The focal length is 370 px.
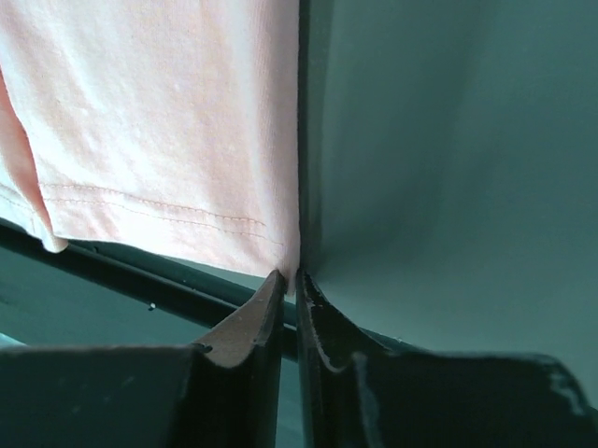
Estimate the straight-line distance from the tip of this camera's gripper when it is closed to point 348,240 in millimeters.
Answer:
32

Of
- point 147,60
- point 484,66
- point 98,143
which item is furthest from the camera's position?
point 98,143

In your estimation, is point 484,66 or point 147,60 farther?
point 147,60

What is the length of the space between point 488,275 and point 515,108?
55 millimetres

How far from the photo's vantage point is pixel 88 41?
12.1 centimetres

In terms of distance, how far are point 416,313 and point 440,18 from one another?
0.327ft

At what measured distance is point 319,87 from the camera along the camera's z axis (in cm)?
10.5

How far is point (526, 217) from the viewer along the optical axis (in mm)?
105

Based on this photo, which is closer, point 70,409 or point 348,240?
point 70,409

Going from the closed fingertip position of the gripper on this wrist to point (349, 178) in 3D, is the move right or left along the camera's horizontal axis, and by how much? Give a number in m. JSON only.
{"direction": "right", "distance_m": 0.020}

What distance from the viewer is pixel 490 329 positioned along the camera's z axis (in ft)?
0.434

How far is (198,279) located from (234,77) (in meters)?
0.110

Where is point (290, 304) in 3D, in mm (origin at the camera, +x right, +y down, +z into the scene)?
(-4, 35, 163)

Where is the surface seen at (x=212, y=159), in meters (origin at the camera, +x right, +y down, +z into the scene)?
(-0.031, -0.024, 0.129)

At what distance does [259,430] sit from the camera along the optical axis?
66 mm

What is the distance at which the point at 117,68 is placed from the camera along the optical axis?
12.3cm

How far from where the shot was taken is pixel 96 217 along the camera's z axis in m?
0.159

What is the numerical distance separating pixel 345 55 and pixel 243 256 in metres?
0.084

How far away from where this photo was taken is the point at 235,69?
0.107 meters

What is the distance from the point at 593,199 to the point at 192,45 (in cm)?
12.0

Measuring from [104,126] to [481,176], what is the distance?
0.435 ft

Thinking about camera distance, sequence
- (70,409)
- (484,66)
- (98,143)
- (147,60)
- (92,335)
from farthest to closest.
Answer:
1. (92,335)
2. (98,143)
3. (147,60)
4. (484,66)
5. (70,409)

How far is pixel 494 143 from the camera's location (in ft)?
0.317

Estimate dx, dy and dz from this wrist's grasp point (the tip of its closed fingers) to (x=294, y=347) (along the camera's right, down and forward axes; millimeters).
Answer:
(2, 40, 34)

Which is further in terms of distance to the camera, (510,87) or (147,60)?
(147,60)

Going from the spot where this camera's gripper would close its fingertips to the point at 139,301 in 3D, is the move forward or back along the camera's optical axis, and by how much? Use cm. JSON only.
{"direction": "forward", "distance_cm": 5.6}

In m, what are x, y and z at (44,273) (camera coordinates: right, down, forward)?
(-0.160, 0.029, 0.227)
